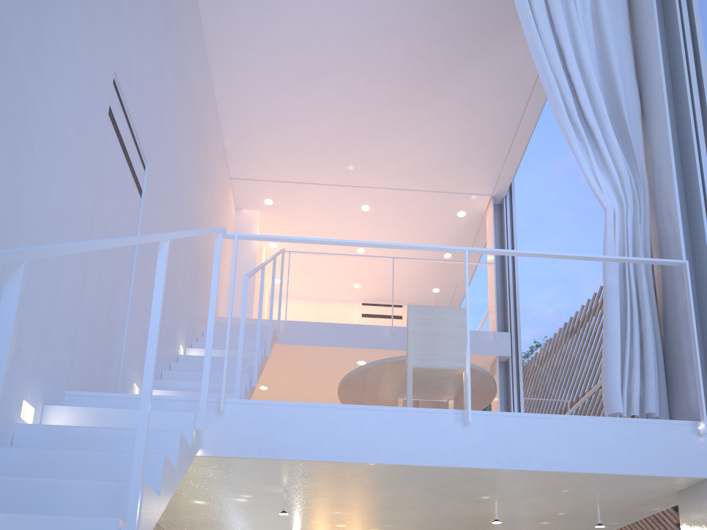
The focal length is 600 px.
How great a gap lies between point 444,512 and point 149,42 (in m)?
1.99

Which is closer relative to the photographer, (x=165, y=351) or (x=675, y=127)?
(x=675, y=127)

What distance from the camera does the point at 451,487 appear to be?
5.59 ft

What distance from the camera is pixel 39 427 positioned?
1.31 meters

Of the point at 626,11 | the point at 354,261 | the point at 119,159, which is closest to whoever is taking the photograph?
the point at 119,159

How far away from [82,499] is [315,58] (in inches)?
122

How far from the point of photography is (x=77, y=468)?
3.77 ft

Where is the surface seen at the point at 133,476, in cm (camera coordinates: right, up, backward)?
(-36, -33, -94)

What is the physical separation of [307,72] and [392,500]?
2624 mm

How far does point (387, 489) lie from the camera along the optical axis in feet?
5.70

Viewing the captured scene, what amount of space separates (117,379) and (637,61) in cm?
213

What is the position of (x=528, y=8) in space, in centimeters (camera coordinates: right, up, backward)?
(62, 84, -264)

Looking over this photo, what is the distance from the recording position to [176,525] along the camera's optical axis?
2285 mm

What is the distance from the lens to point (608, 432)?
5.30 feet

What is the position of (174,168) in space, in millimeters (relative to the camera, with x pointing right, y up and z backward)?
(-767, 380, -2918)

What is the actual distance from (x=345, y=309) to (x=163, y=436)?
167 inches

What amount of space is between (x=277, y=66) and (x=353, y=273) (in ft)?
6.00

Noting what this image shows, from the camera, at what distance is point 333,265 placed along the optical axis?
5178 millimetres

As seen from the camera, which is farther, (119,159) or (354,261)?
(354,261)

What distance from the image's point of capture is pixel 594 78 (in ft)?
8.08

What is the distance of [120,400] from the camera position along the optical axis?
5.21 ft

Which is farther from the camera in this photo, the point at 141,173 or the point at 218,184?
the point at 218,184

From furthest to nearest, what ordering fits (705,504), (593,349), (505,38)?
(593,349)
(505,38)
(705,504)
